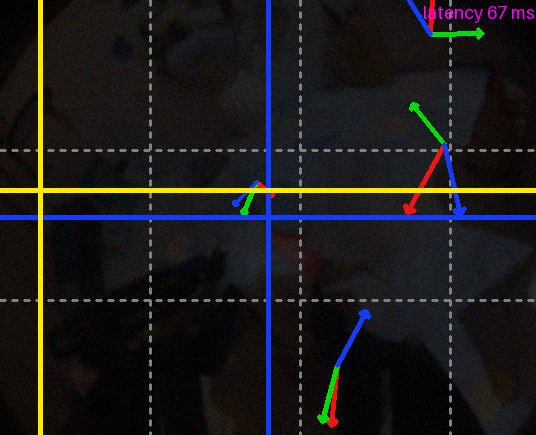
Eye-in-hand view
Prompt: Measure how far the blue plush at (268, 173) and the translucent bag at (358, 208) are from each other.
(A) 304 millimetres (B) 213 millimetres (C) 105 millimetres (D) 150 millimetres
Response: C

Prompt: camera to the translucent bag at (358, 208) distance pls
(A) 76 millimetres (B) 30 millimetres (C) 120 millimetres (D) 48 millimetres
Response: A

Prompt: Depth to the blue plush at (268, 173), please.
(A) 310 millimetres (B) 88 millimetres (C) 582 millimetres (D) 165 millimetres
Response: D

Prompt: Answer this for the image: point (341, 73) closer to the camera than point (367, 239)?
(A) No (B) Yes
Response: A

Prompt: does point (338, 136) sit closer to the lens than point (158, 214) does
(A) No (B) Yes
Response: B

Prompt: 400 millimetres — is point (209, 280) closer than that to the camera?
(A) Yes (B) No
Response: A

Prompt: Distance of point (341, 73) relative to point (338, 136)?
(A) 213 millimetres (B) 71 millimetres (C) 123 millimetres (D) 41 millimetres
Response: A

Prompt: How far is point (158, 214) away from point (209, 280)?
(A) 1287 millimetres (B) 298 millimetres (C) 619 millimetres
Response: B

